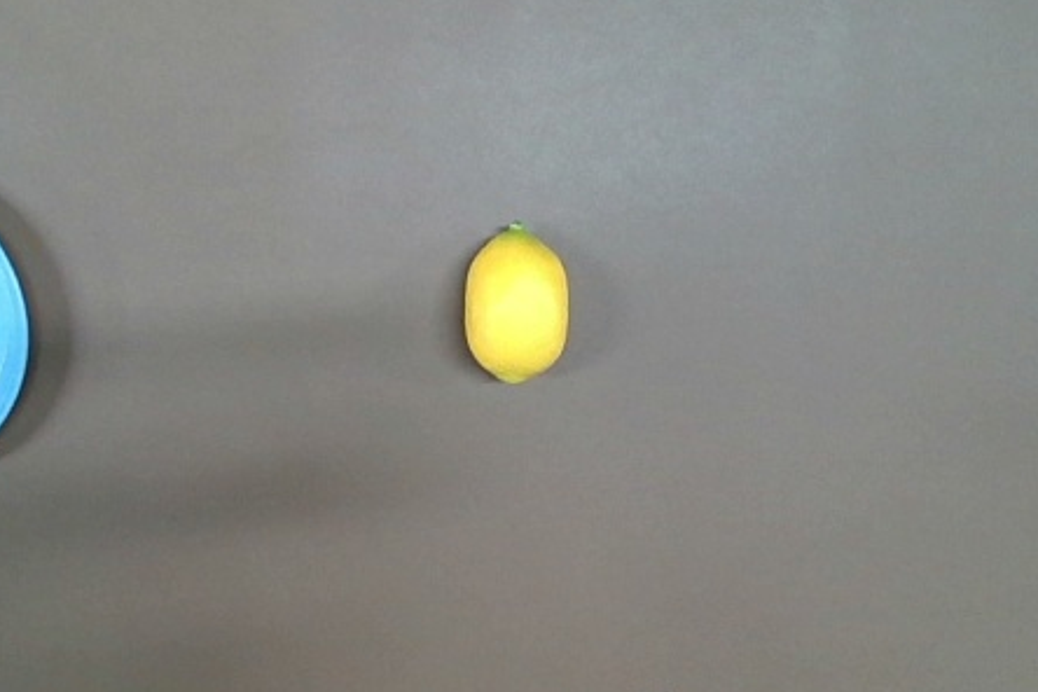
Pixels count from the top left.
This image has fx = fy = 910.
> Can u tell how long the lemon is
Use mm. Leave out the unit.
92
> Would you mind estimating how wide the lemon is (mm)? Leave out the unit.
56
> From this vantage point, how far off is the lemon (mm)? Leave out the unit.
496
